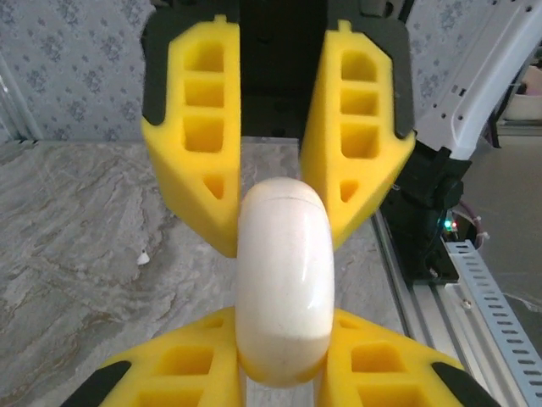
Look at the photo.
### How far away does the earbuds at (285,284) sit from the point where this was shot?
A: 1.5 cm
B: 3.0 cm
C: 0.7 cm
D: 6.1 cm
D: 6.1 cm

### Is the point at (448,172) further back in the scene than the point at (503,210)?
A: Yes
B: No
B: No

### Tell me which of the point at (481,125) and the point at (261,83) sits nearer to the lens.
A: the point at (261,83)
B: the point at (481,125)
A: the point at (261,83)

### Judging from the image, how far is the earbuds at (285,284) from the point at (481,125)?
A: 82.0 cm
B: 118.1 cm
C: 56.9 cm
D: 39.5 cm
D: 39.5 cm

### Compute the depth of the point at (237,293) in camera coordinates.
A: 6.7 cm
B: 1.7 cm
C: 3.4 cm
A: 6.7 cm

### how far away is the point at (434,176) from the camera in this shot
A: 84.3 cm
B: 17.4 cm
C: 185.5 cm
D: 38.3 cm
D: 38.3 cm

